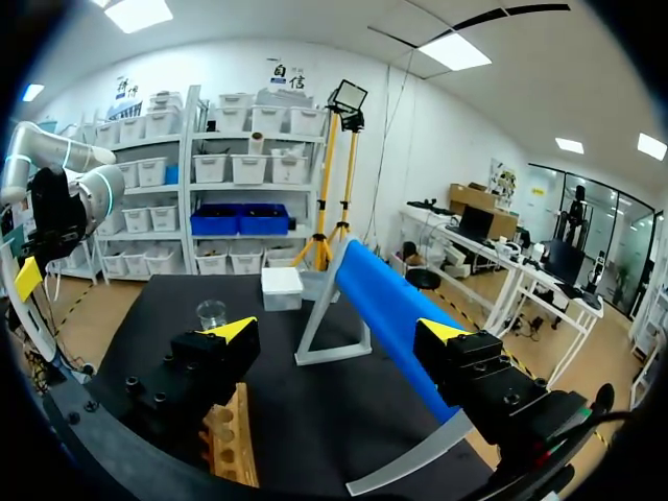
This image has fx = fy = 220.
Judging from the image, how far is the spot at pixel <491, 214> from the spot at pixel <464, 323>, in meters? 1.016 m
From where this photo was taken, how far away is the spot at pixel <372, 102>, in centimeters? 218.4 cm
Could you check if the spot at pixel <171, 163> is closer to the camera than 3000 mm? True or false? true
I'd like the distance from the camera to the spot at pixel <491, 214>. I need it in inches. 63.1 in
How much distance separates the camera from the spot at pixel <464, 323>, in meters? 1.711 m
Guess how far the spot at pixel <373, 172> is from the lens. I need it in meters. 2.490 m
